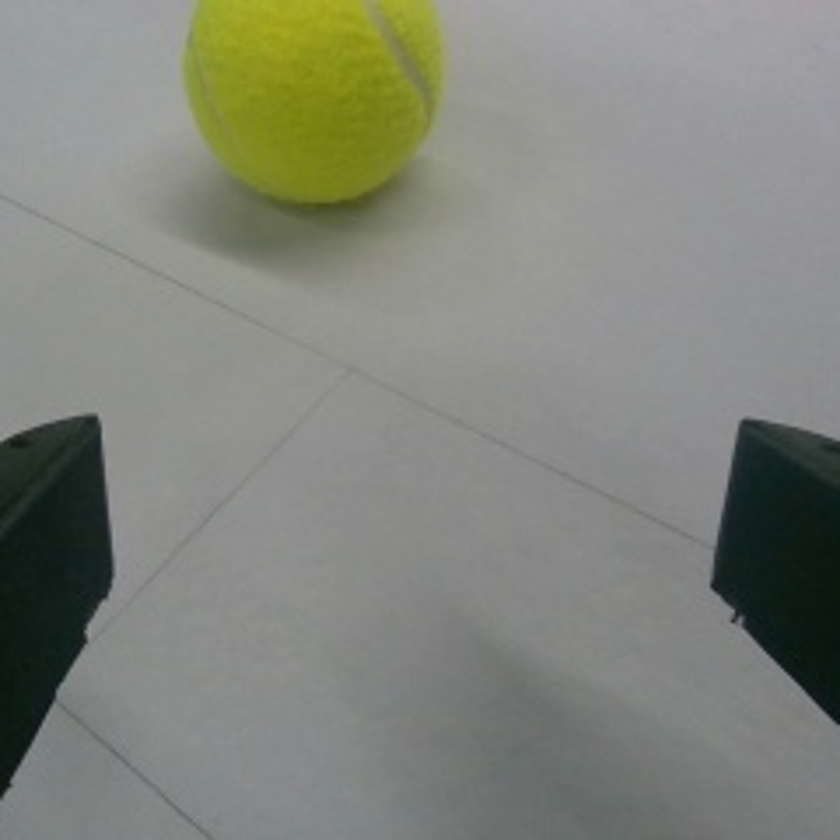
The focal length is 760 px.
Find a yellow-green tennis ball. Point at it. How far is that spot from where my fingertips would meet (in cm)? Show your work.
Where the fingertips would meet: pixel (401, 463), depth ≈ 11.2 cm
Yellow-green tennis ball: pixel (309, 71), depth ≈ 17.3 cm
Forward = object depth − fingertip depth = 17.3 − 11.2 = 6.1 cm
Right of the fingertips ≈ -1.6 cm
Down from the fingertips ≈ -8.6 cm
Total distance = √(forward² + right² + down²) = √(6.1² + (-1.6)² + (-8.6)²) = 10.7 cm
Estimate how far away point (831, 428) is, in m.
0.162
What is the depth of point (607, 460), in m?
0.159
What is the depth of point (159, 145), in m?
0.245
